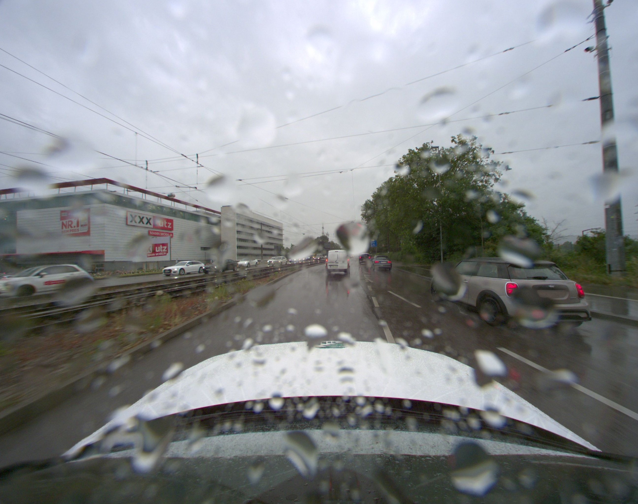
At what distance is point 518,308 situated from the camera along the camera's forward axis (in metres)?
4.31

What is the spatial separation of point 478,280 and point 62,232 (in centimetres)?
10802

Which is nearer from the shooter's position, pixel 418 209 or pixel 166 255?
pixel 418 209

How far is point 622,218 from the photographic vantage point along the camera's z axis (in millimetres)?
9348

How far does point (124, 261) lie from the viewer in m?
75.7

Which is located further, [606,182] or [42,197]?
[42,197]

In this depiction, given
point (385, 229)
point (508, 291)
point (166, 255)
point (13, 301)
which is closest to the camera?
point (508, 291)

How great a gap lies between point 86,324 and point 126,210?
92121 mm

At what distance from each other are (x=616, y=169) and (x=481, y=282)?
9.88m

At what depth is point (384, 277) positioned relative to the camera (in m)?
21.2

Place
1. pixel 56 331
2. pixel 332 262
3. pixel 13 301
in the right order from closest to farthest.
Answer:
pixel 56 331 < pixel 13 301 < pixel 332 262

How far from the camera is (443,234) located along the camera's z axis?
24868 mm

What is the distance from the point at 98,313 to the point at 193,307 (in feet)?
14.5

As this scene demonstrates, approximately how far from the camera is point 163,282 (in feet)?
54.9

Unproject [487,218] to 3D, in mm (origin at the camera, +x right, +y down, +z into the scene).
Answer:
(14293, -2737, 20734)

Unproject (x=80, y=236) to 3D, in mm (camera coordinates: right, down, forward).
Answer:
(-73164, -4146, 71992)

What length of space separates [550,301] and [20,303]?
58.1ft

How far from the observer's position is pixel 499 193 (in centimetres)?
1950

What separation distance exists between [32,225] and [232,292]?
365 ft

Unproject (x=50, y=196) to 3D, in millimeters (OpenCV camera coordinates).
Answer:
(-85909, -16753, 75030)

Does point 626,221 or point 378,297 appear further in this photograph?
point 626,221

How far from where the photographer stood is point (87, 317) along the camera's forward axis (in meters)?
6.90

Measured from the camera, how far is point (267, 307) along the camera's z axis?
687 cm
